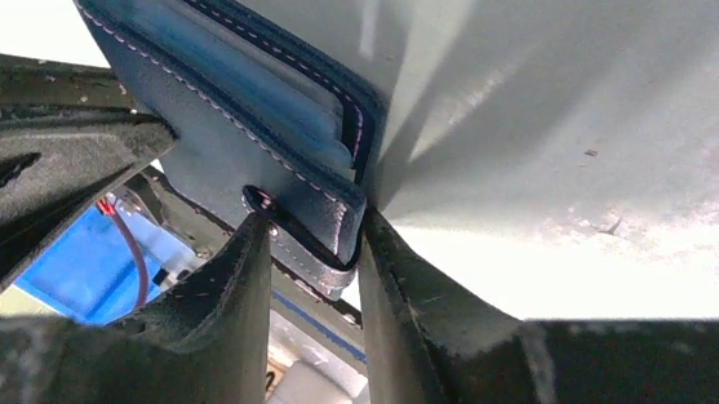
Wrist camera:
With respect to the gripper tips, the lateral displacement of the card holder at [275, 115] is 0.8 centimetres left.
